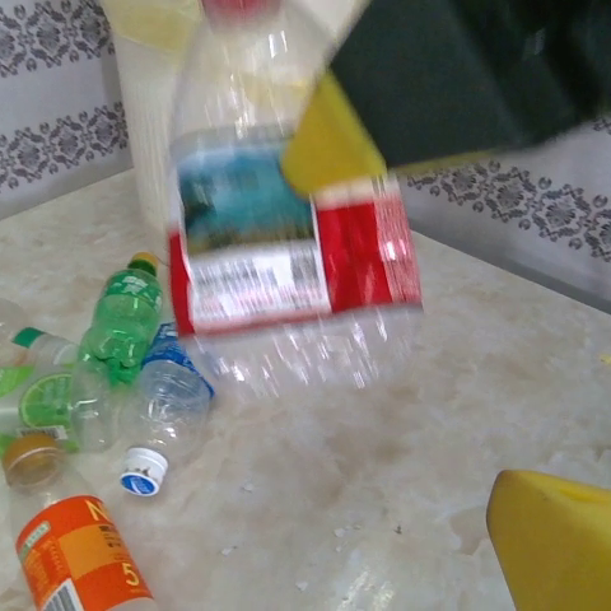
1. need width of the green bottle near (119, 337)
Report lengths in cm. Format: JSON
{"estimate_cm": 5.6}
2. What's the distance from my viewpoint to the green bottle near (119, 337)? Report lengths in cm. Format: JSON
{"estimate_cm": 42.2}
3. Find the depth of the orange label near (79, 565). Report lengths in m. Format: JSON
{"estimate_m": 0.276}
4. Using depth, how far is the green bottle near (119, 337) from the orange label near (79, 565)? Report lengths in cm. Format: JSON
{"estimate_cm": 18.9}
